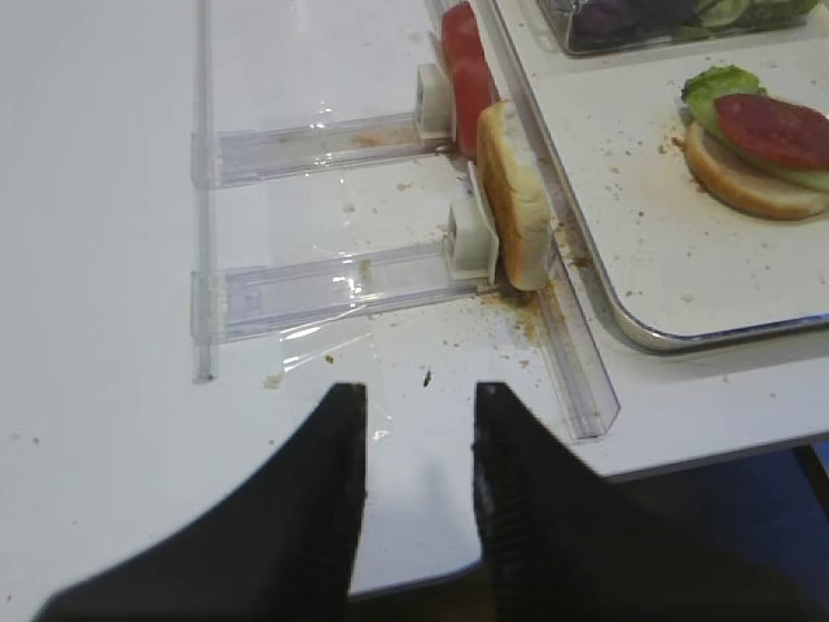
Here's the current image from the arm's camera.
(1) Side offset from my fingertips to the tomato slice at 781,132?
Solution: right: 19.5cm
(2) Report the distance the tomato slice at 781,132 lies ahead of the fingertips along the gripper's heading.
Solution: 24.0cm
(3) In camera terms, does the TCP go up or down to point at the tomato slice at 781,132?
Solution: up
